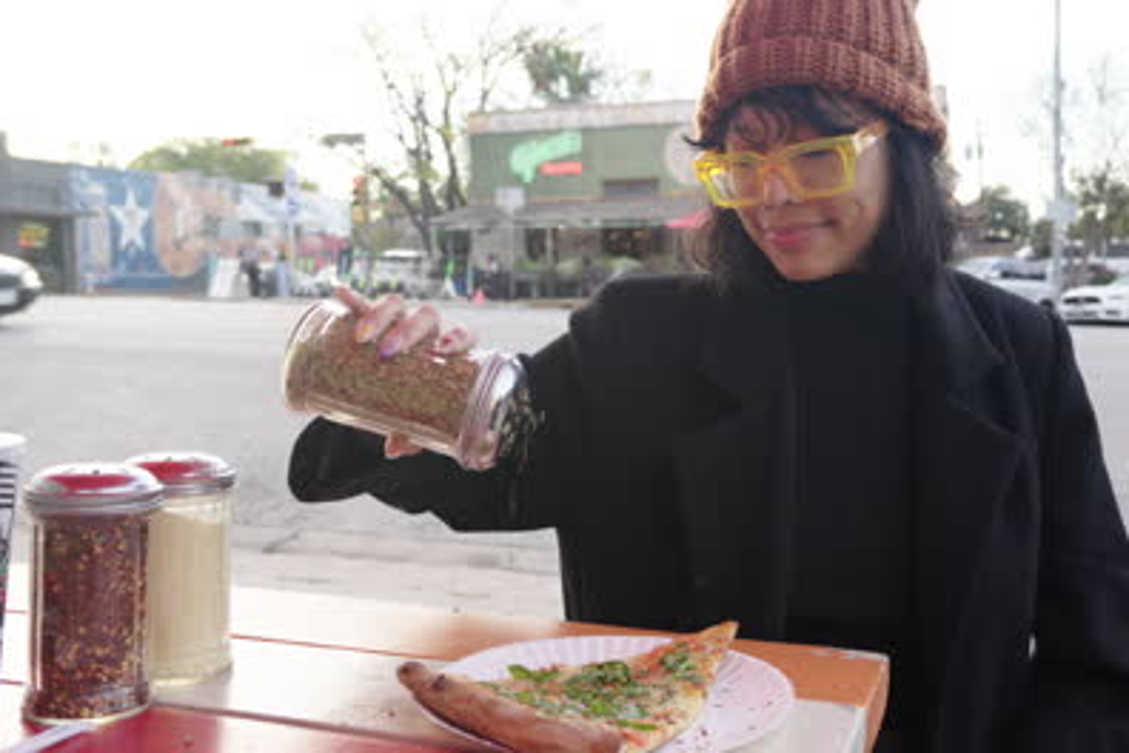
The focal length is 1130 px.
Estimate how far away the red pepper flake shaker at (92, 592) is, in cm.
118.4
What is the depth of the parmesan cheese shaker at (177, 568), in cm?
134.7
